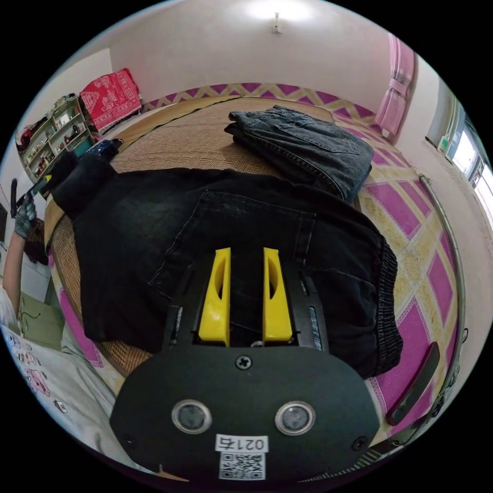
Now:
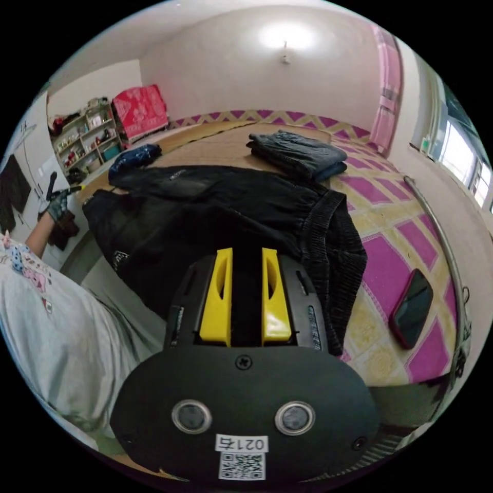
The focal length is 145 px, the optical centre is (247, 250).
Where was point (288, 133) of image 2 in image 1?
[289, 111]
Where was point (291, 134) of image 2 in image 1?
[294, 112]
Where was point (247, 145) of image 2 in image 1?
[227, 129]
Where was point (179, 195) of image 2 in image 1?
[117, 251]
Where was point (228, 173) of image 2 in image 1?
[193, 191]
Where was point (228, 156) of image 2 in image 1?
[199, 149]
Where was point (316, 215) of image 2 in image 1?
[353, 321]
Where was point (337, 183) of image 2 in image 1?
[366, 202]
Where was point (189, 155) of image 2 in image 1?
[147, 151]
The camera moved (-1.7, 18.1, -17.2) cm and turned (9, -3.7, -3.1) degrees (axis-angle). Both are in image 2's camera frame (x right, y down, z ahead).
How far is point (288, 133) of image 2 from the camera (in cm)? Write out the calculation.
Same point in image 1: (289, 111)
Lens distortion: too large to triangulate
Estimated depth: about 54.6 cm
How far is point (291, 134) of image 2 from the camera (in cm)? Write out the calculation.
Same point in image 1: (294, 112)
Lens distortion: too large to triangulate
Estimated depth: about 53.9 cm
